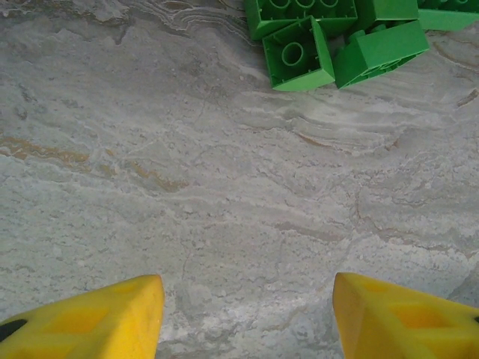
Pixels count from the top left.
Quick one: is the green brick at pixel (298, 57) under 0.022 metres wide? No.
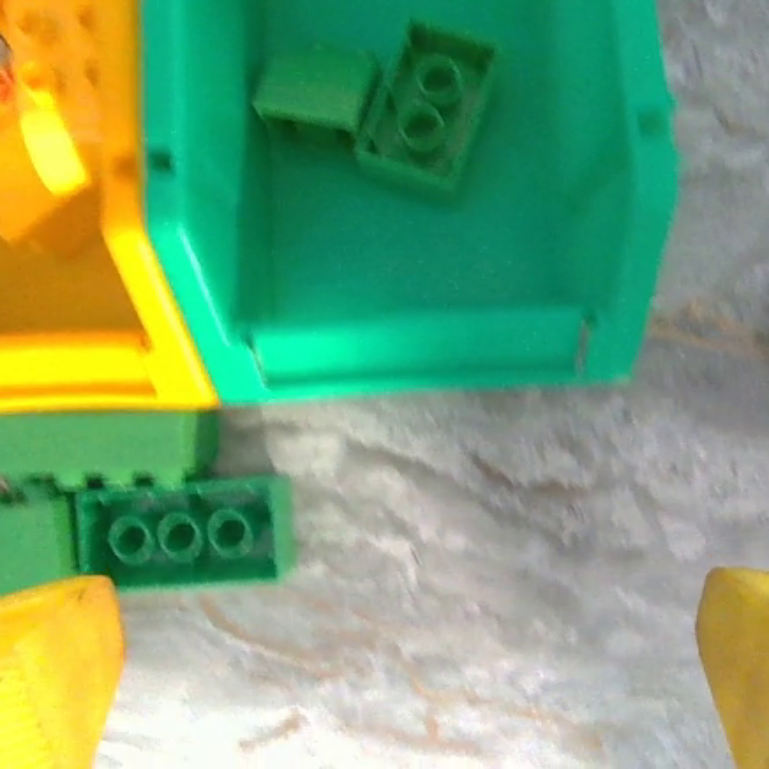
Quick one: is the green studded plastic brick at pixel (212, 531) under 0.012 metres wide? No.
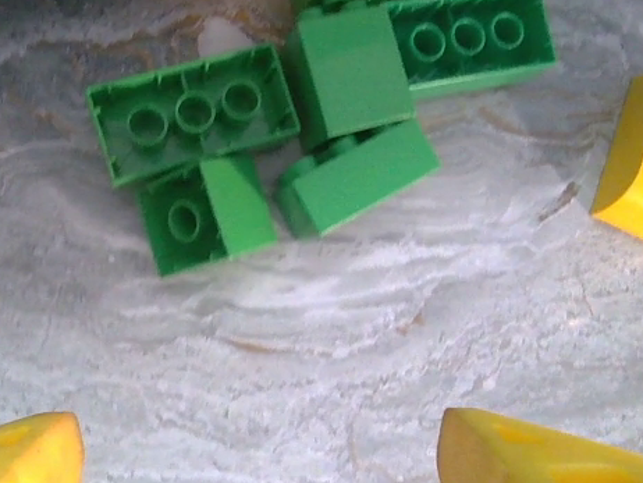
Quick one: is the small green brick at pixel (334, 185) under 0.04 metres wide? Yes.
